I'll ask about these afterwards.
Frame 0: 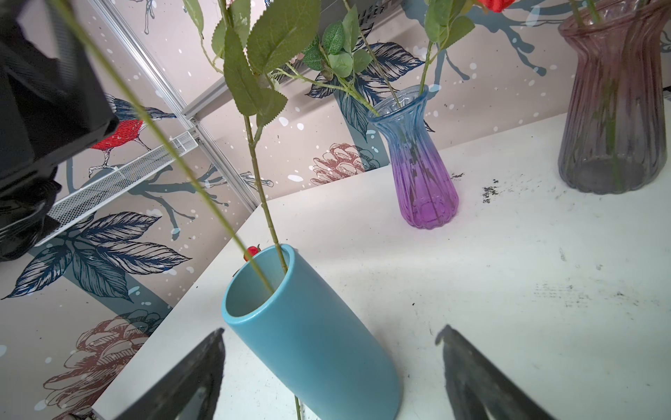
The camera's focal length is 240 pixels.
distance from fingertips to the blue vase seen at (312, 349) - 4 in
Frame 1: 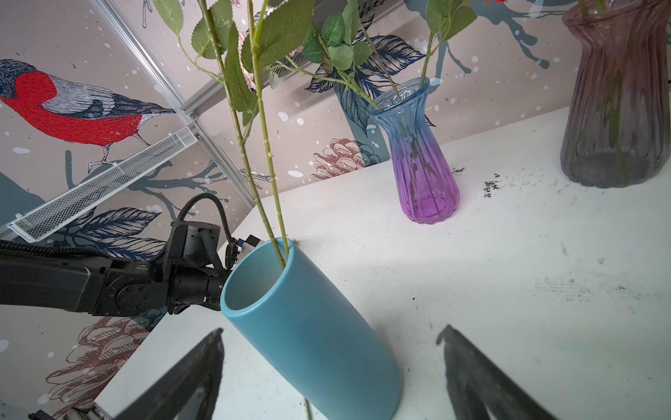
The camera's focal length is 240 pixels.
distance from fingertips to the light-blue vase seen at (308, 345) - 4 in
